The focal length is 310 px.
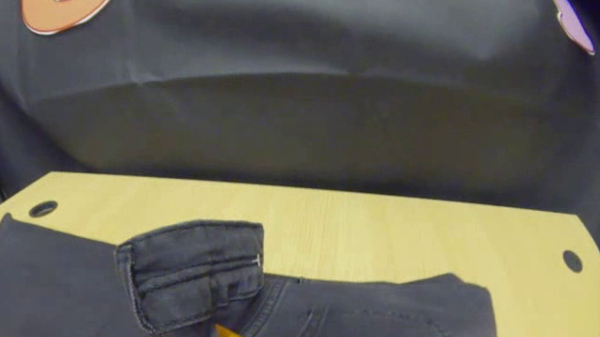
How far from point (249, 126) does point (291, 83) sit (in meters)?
0.106

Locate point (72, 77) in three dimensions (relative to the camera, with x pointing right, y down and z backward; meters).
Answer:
(-0.410, -0.223, -0.437)

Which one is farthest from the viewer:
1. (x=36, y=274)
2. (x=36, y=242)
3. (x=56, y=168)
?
(x=56, y=168)

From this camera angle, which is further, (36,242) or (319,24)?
(319,24)

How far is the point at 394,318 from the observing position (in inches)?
9.36

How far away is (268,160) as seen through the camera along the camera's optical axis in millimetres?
496

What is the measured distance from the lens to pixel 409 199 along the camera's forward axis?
0.496 m

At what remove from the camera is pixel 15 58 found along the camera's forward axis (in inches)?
15.40

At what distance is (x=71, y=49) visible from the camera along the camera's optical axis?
41.6 cm

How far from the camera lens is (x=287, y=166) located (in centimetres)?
49.8

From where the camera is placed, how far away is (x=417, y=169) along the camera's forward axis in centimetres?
48.0

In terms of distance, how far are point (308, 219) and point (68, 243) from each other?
0.334m

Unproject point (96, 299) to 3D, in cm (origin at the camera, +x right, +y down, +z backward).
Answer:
(-19.5, 14.9, -22.1)

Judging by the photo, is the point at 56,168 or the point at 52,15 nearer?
the point at 52,15

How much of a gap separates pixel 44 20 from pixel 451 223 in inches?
33.31

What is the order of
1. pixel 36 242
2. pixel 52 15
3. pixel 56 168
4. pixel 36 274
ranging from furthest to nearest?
1. pixel 56 168
2. pixel 52 15
3. pixel 36 242
4. pixel 36 274

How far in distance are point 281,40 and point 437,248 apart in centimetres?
39.1

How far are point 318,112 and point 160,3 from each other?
331mm

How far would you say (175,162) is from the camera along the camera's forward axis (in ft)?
1.688

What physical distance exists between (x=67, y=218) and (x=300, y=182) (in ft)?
1.297

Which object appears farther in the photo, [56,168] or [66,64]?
[56,168]

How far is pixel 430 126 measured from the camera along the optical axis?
1.486 ft

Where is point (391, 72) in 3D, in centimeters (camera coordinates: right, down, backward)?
(14.8, -16.2, -42.5)
